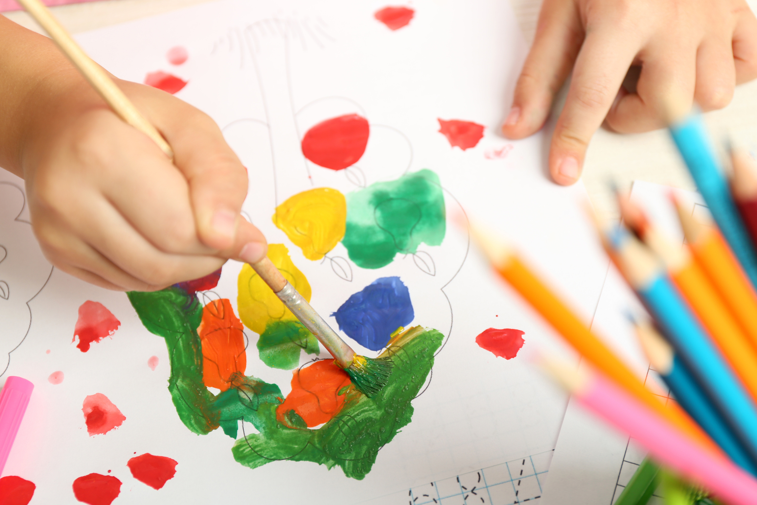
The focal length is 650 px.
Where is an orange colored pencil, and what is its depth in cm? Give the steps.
Position in the image: (580, 333)
Edge pixels: (471, 233), (721, 453)
Apparent span = sqrt((721 - 471)^2 + (453 - 233)^2) = 333 px
Physical span: about 10.5 cm
Distance from the camera = focal length * physical span / apparent span = 650 * 10.5 / 333 = 20.5 cm
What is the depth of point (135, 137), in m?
0.30
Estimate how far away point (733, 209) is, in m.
0.23
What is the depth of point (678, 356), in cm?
21.6
